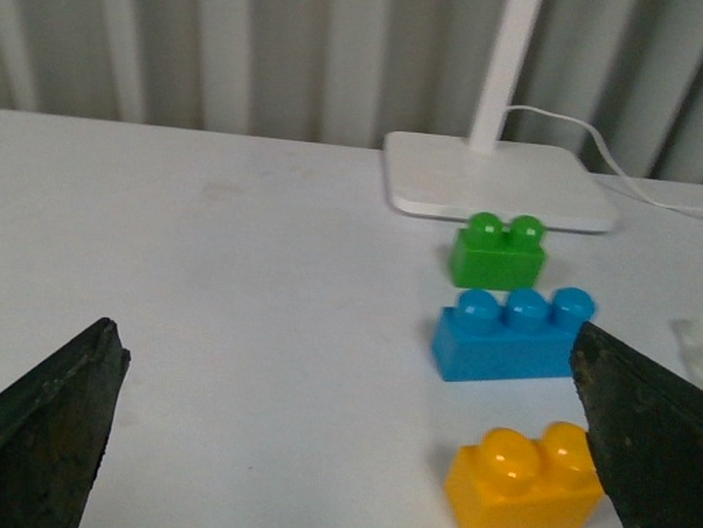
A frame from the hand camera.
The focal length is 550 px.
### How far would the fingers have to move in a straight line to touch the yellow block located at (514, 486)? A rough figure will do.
Around 19cm.

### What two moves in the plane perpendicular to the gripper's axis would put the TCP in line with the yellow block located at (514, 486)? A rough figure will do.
9cm to the right, then 15cm down.

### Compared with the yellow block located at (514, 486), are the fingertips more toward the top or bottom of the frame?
Top.

